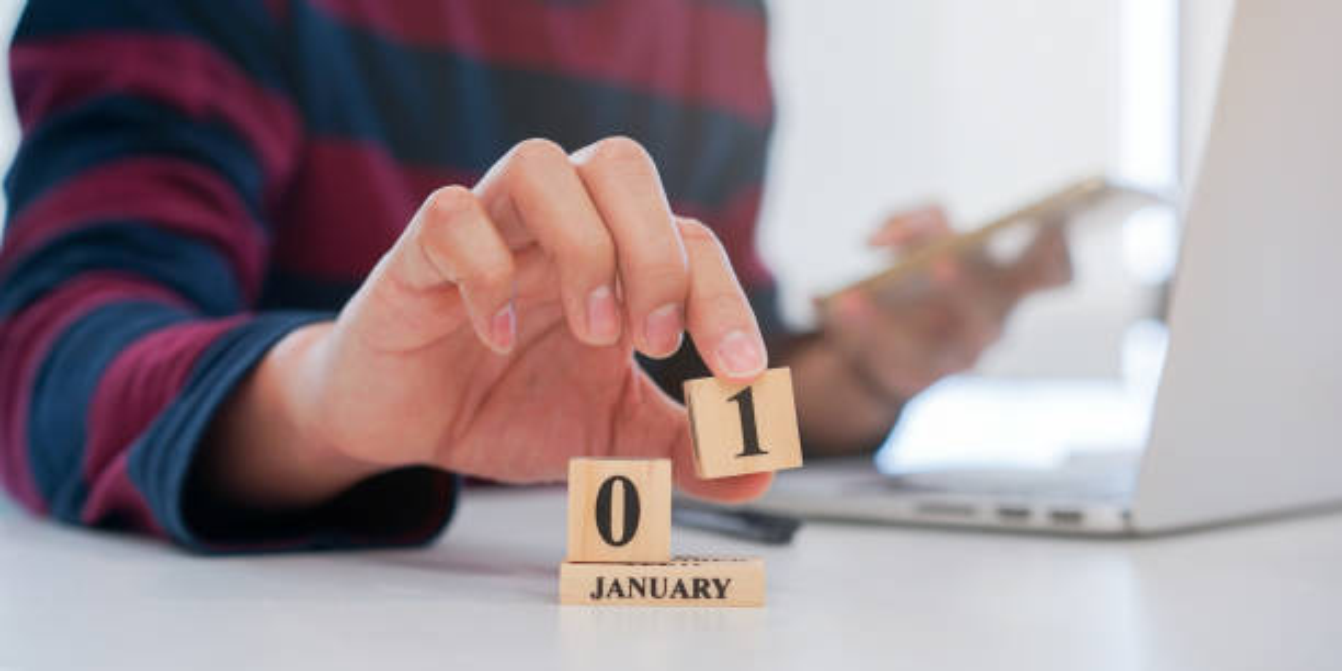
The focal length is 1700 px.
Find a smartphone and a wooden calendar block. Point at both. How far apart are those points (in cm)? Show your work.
Smartphone: pixel (1007, 229), depth ≈ 71.1 cm
Wooden calendar block: pixel (665, 582), depth ≈ 47.8 cm
Offset across the image ≈ 18.2 cm
Depth offset = 71.1 - 47.8 = 23.3 cm
Total distance = √(offset across the image² + depth offset²) = √(18.2² + 23.3²) = 29.6 cm
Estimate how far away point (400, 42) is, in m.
0.85
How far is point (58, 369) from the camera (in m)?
0.67
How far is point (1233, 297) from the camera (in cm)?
55.3
